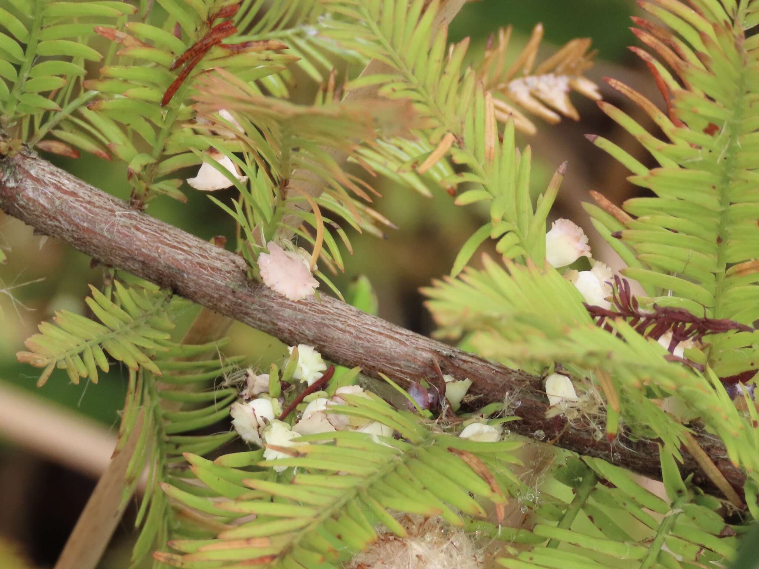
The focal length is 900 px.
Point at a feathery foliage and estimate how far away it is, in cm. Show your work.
Pixel: (100, 338)
Edges: (23, 361), (167, 309)
Apparent size = sqrt((167 - 23)^2 + (361 - 309)^2) = 153 px
Actual size: about 2.8 cm
Distance = focal length * actual size / apparent size = 900 * 2.8 / 153 = 16.5 cm
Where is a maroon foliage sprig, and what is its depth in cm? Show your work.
Pixel: (659, 319)
Edges: (585, 304), (752, 330)
Apparent size = sqrt((752 - 585)^2 + (330 - 304)^2) = 169 px
Actual size: about 2.7 cm
Distance = focal length * actual size / apparent size = 900 * 2.7 / 169 = 14.4 cm
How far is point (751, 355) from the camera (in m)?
0.151
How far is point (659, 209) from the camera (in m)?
0.144
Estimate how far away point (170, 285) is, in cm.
16.8
